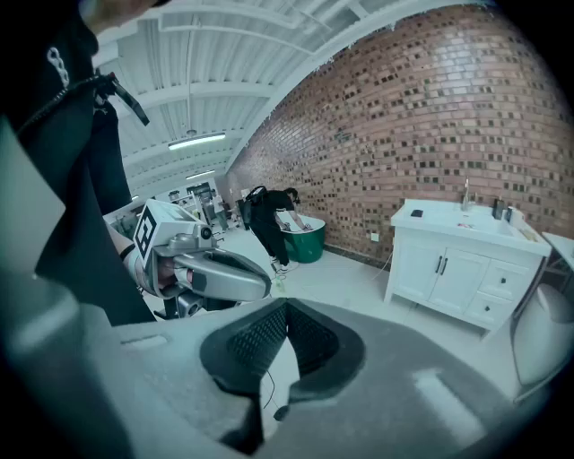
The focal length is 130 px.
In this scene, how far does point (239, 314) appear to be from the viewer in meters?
0.074

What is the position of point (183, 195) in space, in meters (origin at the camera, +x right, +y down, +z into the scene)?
(-4.175, -1.456, 4.606)

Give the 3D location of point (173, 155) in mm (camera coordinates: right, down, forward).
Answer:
(-3135, -2115, 2808)

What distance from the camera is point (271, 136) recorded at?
2131 millimetres

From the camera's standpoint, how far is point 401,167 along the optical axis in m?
0.889

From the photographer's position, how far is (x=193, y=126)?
2046mm

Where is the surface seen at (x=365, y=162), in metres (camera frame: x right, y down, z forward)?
(0.769, -0.680, 1.140)

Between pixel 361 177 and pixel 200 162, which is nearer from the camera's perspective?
pixel 361 177

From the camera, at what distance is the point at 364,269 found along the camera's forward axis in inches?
57.59

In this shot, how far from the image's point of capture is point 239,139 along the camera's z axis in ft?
11.175

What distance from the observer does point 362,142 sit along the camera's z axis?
1.070 metres

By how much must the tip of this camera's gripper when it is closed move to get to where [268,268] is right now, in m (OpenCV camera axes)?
(-0.265, 0.490, 1.854)

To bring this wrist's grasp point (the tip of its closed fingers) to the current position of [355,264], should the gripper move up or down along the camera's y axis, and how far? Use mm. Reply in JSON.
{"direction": "down", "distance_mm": 358}

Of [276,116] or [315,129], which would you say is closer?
[315,129]

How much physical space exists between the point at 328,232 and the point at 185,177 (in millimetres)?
5577

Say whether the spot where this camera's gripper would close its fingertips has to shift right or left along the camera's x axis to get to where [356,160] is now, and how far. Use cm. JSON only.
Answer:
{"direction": "right", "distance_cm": 71.6}

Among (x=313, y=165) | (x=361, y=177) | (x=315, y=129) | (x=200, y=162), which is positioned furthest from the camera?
(x=200, y=162)

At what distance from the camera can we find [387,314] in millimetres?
872

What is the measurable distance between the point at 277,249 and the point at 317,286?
2.144 ft

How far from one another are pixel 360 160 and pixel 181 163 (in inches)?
185.58

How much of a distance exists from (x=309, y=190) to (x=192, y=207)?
5.078 meters

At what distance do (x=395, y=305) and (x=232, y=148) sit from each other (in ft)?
17.827

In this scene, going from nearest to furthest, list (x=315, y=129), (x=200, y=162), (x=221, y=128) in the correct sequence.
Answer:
(x=315, y=129), (x=221, y=128), (x=200, y=162)

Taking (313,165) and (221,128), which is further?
(221,128)

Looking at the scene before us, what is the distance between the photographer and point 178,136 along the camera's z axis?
211.5cm

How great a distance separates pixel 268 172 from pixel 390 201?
2303 mm

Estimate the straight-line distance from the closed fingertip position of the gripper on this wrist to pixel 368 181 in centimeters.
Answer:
147.5
